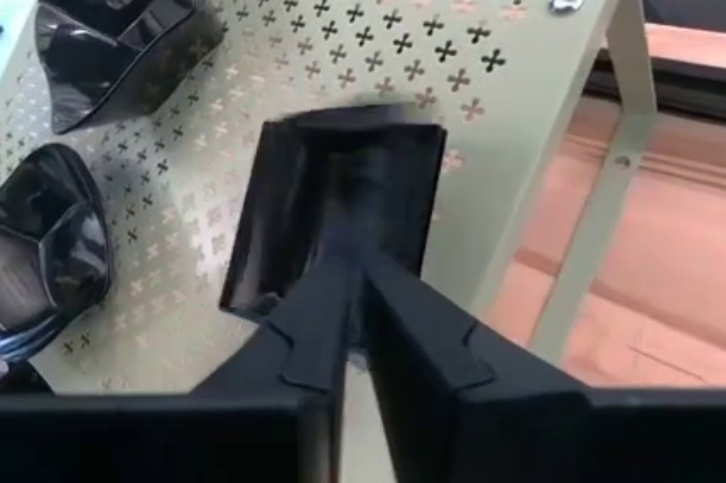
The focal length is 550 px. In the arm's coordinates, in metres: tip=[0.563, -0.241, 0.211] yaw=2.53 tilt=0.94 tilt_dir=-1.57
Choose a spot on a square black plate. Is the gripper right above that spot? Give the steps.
Square black plate: at (340, 188)
Where the gripper would land: (592, 343)
Offset right in the image ≈ -0.023 m
Offset up in the image ≈ 0.031 m
Image right, in the arm's axes = (cos(yaw), sin(yaw)) = (cos(2.53), sin(2.53)) = (-0.819, 0.574)
Image up, in the arm's axes = (-sin(yaw), cos(yaw)) = (-0.574, -0.819)
Move = offset right · image right + offset up · image up = -0.023 · (-0.819, 0.574) + 0.031 · (-0.574, -0.819) = (0.001, -0.039) m
Goal = tip + move = (0.563, -0.241) + (0.001, -0.039) = (0.564, -0.280) m
Length of the move = √(0.001² + (-0.039)²) = 0.039 m
Lined up (within 0.02 m)? 0.039 ≥ 0.02, so no
